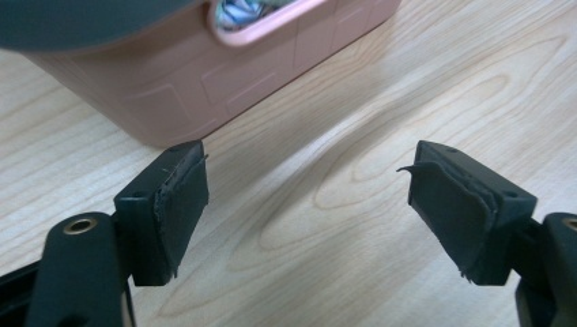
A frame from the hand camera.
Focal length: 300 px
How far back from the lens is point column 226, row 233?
approximately 12.7 centimetres
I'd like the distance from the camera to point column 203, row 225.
approximately 12.8 centimetres
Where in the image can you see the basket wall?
column 203, row 75
